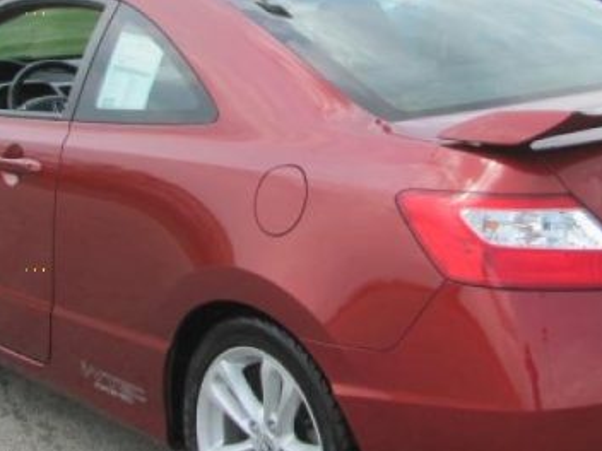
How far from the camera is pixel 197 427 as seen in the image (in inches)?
147

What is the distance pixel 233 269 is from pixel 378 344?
500 mm

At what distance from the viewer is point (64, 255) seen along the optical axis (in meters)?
4.13

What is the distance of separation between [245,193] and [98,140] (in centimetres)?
74

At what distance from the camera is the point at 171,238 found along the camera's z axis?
3692mm

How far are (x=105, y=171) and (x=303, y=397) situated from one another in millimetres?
1009

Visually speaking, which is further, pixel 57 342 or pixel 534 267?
pixel 57 342

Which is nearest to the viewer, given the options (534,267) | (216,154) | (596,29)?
(534,267)

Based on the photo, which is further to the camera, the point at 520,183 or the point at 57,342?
the point at 57,342

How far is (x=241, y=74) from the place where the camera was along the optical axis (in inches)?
146

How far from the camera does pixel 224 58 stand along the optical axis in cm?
378

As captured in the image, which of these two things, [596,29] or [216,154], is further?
[596,29]

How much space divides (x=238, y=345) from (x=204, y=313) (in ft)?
0.56

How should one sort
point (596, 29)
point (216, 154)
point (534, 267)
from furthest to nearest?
point (596, 29), point (216, 154), point (534, 267)

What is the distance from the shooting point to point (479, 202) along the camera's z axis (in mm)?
3037

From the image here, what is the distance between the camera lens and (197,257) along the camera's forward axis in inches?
141

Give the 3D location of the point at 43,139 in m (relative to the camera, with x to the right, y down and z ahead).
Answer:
(-0.80, -0.27, 4.27)

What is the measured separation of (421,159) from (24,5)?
1998 millimetres

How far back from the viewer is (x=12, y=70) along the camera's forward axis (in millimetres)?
5480

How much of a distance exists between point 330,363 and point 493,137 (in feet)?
2.18

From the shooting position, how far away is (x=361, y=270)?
3154 millimetres

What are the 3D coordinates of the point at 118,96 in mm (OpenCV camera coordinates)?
(-544, -387, 4103)

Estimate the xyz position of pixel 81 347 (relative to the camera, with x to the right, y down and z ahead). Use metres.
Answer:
(-0.66, 0.36, 4.13)
